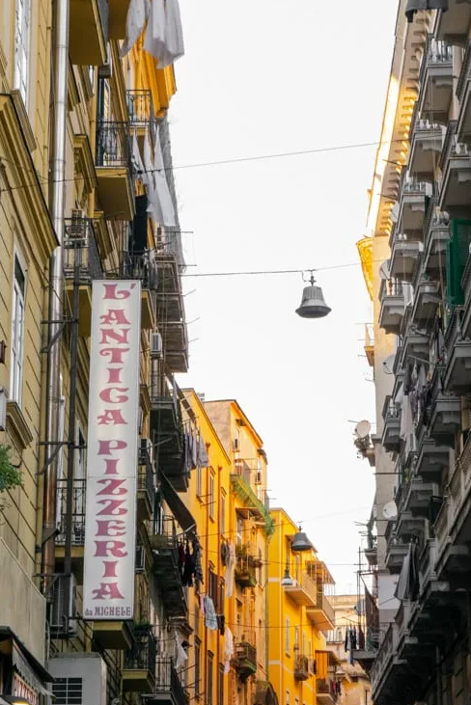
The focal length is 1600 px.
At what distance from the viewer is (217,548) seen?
5767 cm

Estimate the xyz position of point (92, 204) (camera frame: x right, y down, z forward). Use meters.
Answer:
(-2.31, -2.38, 25.77)

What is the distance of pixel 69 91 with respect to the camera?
22.0 meters

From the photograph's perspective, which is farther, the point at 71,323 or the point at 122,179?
the point at 122,179

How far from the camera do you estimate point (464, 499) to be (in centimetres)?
2364

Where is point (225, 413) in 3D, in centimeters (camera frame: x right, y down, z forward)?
(-42, 250, 6574)

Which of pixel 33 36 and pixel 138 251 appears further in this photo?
pixel 138 251

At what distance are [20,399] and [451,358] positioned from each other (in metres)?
10.5

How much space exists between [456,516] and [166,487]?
1749 centimetres

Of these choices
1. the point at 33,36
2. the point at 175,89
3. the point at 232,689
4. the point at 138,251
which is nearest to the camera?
the point at 33,36

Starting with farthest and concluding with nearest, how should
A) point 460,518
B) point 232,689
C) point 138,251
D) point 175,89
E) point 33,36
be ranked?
point 232,689, point 175,89, point 138,251, point 460,518, point 33,36

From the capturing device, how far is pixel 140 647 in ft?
104

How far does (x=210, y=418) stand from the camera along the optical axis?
2566 inches

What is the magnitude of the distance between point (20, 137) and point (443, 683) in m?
20.4

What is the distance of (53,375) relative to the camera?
1900 cm

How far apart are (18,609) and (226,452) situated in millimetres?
47164

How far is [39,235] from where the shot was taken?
18551mm

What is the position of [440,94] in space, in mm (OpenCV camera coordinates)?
(3709, -4661, 28934)

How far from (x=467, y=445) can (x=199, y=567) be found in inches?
815

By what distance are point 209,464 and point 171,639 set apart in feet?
45.9

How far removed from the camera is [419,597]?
3149 cm

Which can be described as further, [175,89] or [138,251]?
[175,89]

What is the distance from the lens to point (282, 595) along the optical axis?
7619cm
